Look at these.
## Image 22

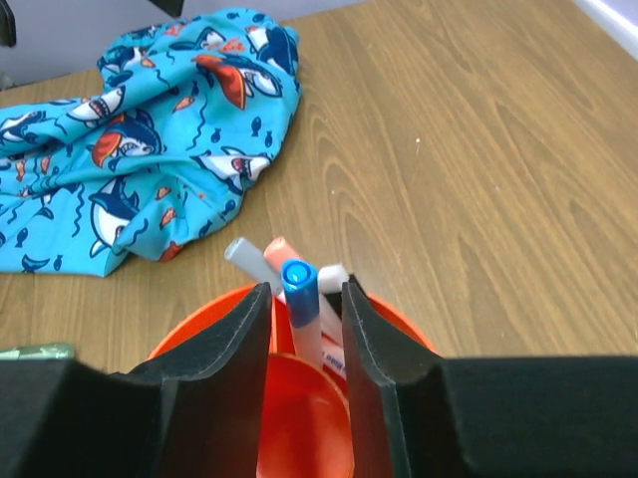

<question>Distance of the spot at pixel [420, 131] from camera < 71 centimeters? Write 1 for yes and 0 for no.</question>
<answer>1</answer>
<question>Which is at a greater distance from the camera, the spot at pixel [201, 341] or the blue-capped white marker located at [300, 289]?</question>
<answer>blue-capped white marker located at [300, 289]</answer>
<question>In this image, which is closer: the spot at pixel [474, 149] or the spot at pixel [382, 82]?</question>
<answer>spot at pixel [474, 149]</answer>
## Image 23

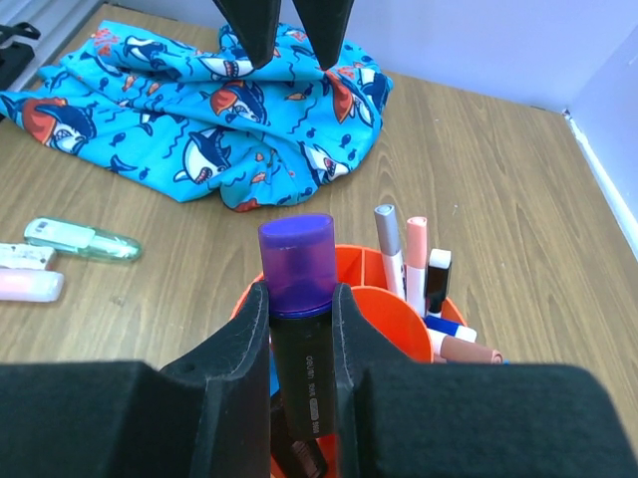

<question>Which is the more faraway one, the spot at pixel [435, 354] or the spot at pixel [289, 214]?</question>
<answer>spot at pixel [289, 214]</answer>
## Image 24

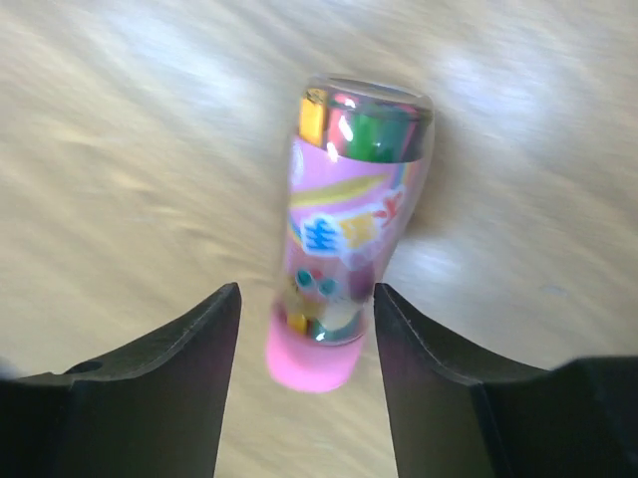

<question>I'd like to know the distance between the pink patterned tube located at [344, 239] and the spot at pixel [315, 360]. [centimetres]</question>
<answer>5.6</answer>
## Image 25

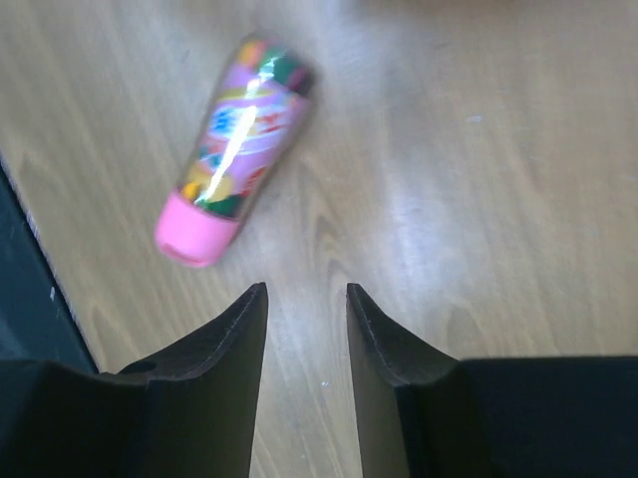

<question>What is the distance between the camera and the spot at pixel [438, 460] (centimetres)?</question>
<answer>4.4</answer>
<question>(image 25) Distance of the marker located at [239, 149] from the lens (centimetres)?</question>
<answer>20.2</answer>
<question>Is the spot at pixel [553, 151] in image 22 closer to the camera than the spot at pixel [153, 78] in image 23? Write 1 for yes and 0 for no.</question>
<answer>1</answer>
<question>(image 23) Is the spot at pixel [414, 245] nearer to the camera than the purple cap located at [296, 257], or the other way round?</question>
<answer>purple cap located at [296, 257]</answer>
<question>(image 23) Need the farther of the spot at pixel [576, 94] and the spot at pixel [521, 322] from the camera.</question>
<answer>spot at pixel [576, 94]</answer>
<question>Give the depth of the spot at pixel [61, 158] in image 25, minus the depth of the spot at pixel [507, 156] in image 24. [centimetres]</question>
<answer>9.7</answer>
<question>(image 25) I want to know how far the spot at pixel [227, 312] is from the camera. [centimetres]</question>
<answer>11.4</answer>
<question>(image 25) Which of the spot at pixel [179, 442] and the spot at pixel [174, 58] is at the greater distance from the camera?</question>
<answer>spot at pixel [174, 58]</answer>
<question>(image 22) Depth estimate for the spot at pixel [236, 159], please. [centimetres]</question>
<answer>32.0</answer>
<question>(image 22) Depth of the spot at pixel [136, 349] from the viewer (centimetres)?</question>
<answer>28.6</answer>
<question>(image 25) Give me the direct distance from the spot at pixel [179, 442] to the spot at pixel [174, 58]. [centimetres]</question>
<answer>23.0</answer>
